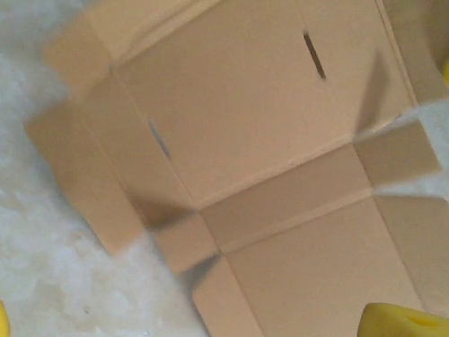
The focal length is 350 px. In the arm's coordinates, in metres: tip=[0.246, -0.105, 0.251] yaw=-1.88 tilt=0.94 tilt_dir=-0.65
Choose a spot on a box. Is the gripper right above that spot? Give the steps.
Box: pixel (227, 88)
Where the gripper would land: (64, 333)
Gap right in the picture ~ 0.089 m
Gap up in the picture ~ 0.189 m
Picture right, in the arm's axes = (cos(yaw), sin(yaw)) = (cos(-1.88), sin(-1.88)) = (-0.304, -0.953)
Picture up, in the arm's axes = (-sin(yaw), cos(yaw)) = (0.953, -0.304)
Move = gap right * picture right + gap up * picture up = 0.089 * (-0.304, -0.953) + 0.189 * (0.953, -0.304) = (0.153, -0.142) m
Target = tip + move = (0.246, -0.105) + (0.153, -0.142) = (0.399, -0.247) m
Distance to move = sqrt(0.153**2 + (-0.142)**2) = 0.209 m
Lined up (within 0.02 m)? 0.209 >= 0.02, so no
